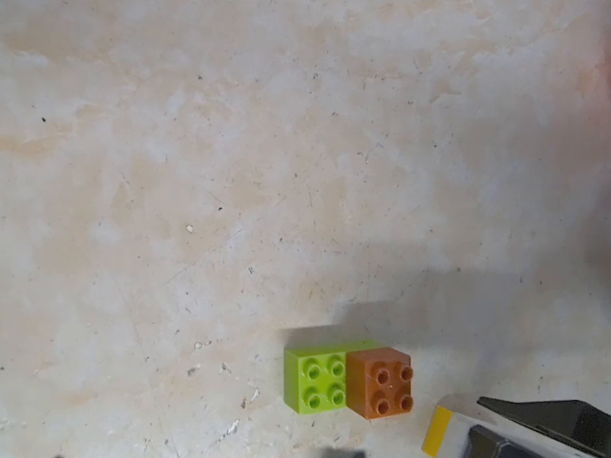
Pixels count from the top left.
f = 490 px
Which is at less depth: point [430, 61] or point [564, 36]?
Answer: Point [430, 61]
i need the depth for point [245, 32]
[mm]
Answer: 283 mm
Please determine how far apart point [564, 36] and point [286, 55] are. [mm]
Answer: 238 mm
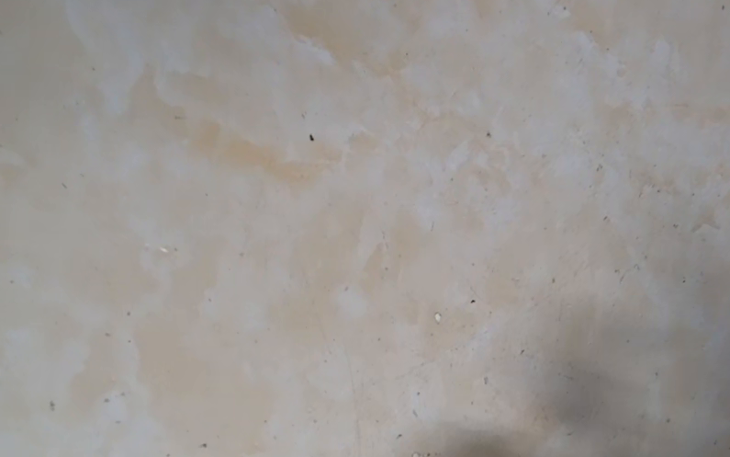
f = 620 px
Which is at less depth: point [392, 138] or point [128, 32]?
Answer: Point [128, 32]
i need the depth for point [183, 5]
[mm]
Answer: 229 mm
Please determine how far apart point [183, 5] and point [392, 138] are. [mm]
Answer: 95 mm
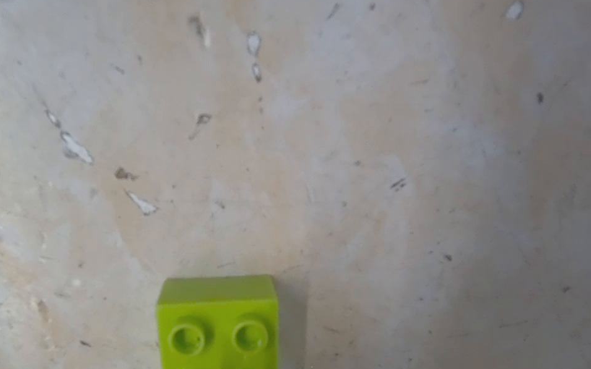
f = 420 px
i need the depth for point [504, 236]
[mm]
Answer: 134 mm
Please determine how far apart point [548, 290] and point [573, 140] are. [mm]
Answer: 42 mm
